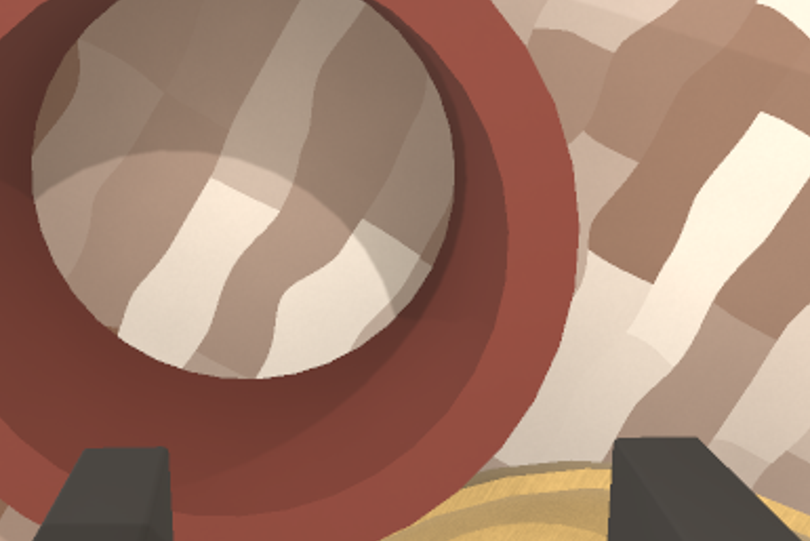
How far must the jaws travel forward to reach the level of the roll of tape at x=74, y=377 in mm? Answer: Around 48 millimetres
Looking at the image, how far left or right of the fingertips is the roll of tape at x=74, y=377 in mm? Answer: 46 millimetres to the left
Quick one: lateral offset from the jaws to the point at x=247, y=30 in mm? Answer: 19 millimetres to the left
What is the depth gap between the gripper fingertips and the point at x=247, y=30, along the approach direction only in mm? Answer: Around 72 millimetres
Looking at the wrist camera feed, what's the up/down separation between the point at x=247, y=30 and the gripper's pointing line in mm? Answer: 52 millimetres up
